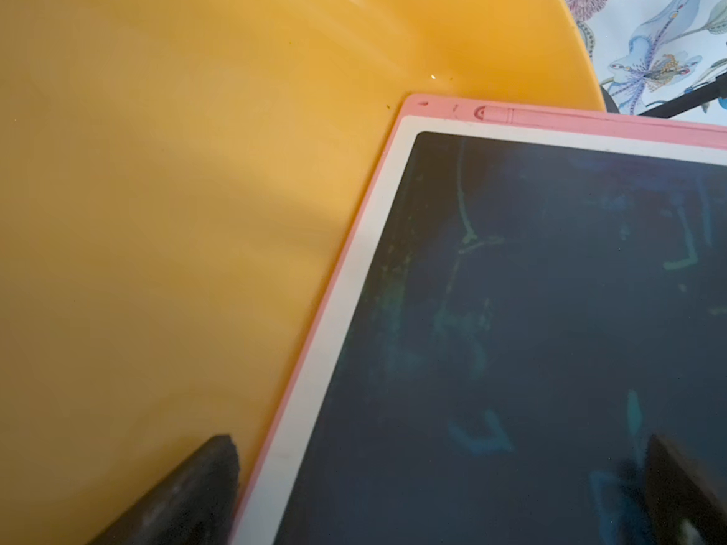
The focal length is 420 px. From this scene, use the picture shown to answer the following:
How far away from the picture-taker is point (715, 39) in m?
0.42

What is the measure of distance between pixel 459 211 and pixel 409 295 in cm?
3.3

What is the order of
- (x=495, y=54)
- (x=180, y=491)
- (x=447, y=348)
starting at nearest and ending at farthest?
1. (x=180, y=491)
2. (x=447, y=348)
3. (x=495, y=54)

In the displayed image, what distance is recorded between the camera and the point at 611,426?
0.312 ft

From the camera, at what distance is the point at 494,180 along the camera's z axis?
13.8 cm

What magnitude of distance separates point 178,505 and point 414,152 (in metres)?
0.12

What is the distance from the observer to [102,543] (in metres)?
0.08

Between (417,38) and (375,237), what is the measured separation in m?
0.09

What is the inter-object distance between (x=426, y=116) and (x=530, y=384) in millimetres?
103

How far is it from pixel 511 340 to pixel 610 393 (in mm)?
27

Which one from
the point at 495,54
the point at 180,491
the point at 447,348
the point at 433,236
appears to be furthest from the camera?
the point at 495,54

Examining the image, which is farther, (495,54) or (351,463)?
(495,54)

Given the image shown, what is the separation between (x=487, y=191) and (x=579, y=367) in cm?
6.2

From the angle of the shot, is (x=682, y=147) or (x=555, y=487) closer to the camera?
(x=555, y=487)

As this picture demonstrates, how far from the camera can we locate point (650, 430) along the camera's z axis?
3.63 inches

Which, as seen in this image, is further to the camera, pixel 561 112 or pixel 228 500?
pixel 561 112

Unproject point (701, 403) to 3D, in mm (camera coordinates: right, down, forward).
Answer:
(81, 30, 90)

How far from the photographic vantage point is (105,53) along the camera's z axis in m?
0.11

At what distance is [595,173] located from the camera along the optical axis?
128 millimetres

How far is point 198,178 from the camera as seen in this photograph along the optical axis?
4.41 inches

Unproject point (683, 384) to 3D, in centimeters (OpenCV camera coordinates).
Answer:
(7.8, 2.6, 9.3)

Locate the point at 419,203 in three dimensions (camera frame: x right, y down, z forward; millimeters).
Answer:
(19, -22, 139)

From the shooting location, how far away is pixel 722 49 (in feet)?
1.40
